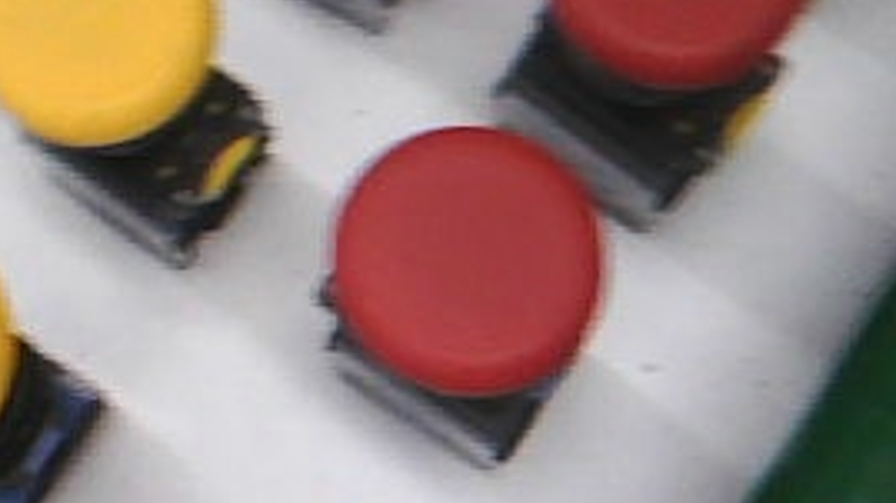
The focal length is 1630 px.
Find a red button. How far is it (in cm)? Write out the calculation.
Position in the image: (467, 261)
Edges: (334, 261), (601, 261)
Size in pixels = 601 - 334 = 267 px
Actual size ≈ 3.6 cm
Distance from the camera = focal length * actual size / size in pixels = 1630 * 3.6 / 267 = 22.0 cm
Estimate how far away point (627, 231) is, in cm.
29.9
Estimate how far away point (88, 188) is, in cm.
28.2
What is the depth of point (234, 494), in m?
0.293
